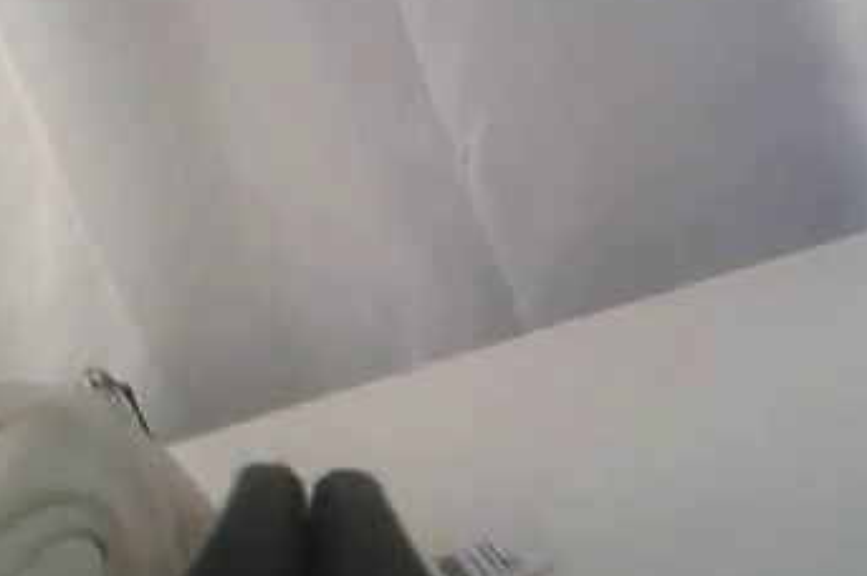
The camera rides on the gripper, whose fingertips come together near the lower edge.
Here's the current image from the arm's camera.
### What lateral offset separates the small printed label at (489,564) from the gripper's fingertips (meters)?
Right by 0.082 meters.

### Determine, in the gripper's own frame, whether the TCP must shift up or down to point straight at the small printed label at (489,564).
Down.

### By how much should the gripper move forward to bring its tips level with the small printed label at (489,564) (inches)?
Roughly 13.7 inches.

